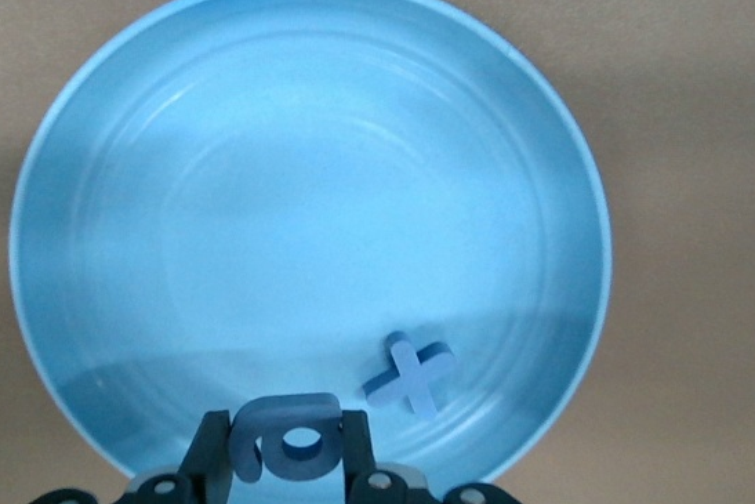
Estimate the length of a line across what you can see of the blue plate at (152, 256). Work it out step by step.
Real span ≈ 19.1 cm
Edge pixels: (12, 210), (611, 248)
Apparent span = √((611 − 12)² + (248 − 210)²) = 600 px
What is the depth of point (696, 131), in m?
0.186
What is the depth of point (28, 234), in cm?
17.3
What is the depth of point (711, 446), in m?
0.222
